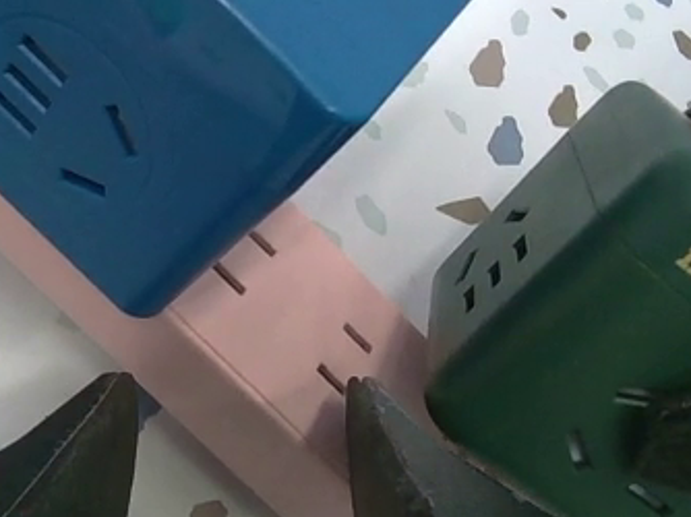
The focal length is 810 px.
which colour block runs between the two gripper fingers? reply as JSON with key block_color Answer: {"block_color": "pink"}
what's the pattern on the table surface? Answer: It's pale with scattered brown, blue and grey-green chips, like terrazzo.
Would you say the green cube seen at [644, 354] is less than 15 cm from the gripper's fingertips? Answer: yes
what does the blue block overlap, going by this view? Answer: the long pink block
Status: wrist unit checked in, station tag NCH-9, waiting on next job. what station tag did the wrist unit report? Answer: NCH-9
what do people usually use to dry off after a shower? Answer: a towel
